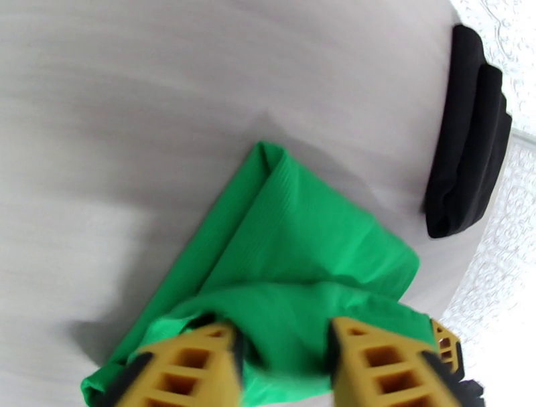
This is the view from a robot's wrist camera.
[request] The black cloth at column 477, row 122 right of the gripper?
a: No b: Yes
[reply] b
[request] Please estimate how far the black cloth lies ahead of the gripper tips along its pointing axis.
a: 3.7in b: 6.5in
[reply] b
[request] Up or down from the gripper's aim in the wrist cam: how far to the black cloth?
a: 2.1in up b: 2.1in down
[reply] a
